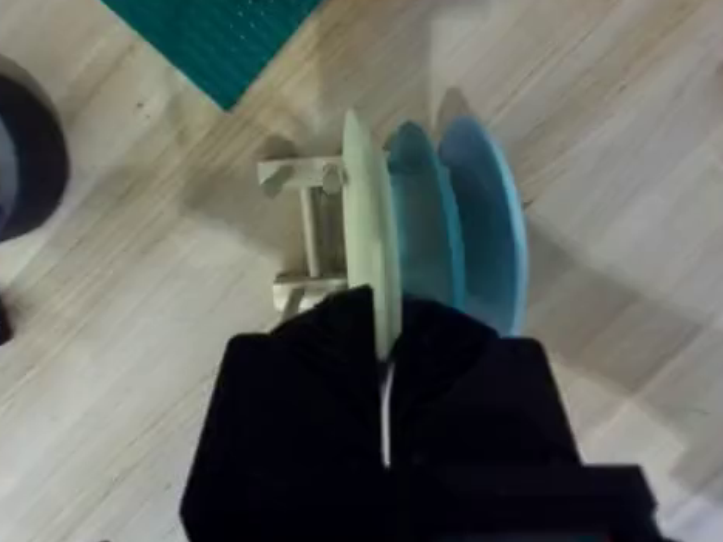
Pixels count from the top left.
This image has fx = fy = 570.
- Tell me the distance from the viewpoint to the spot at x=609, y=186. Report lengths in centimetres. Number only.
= 31.7
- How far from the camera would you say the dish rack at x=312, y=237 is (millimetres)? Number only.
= 314
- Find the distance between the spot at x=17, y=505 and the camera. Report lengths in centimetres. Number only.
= 36.3
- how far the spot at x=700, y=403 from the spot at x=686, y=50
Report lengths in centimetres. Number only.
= 21.5
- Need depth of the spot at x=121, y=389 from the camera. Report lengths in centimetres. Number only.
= 34.5
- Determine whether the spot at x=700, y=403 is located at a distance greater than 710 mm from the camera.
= No
